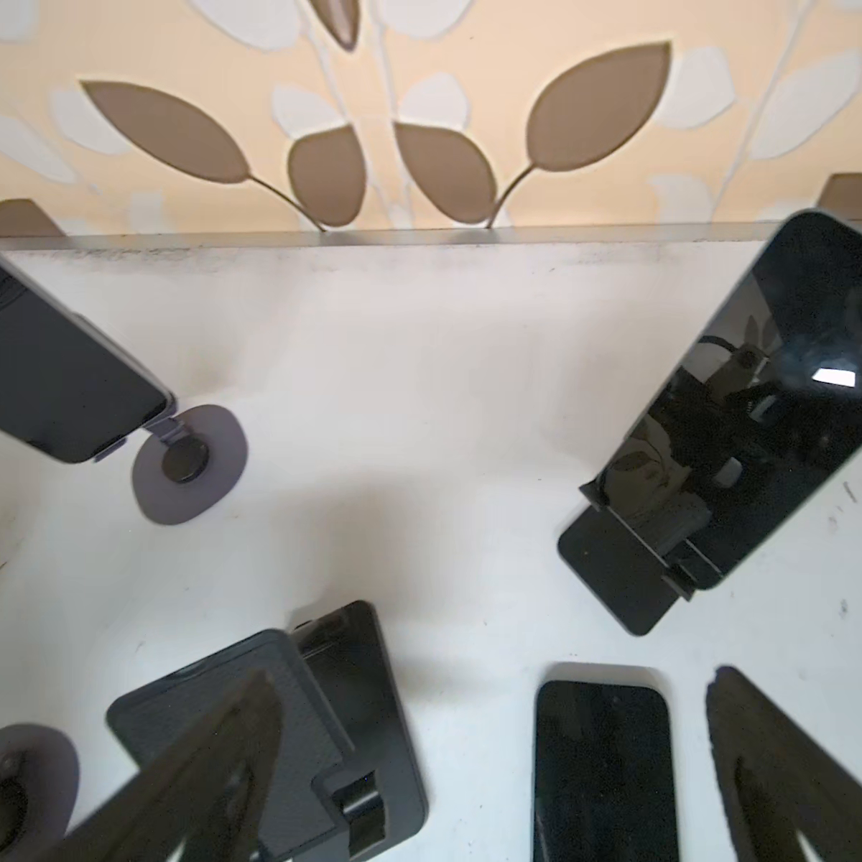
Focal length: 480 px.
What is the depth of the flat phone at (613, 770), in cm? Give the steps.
Actual size ≈ 7.0 cm
Endpoints: (534, 770), (673, 770)
Size in the image = 673 - 534 = 139 px
Distance from the camera = focal length * actual size / size in the image = 480 * 7.0 / 139 = 24.2 cm
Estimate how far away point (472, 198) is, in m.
0.42
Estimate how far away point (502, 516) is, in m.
0.32
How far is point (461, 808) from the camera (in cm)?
25.2
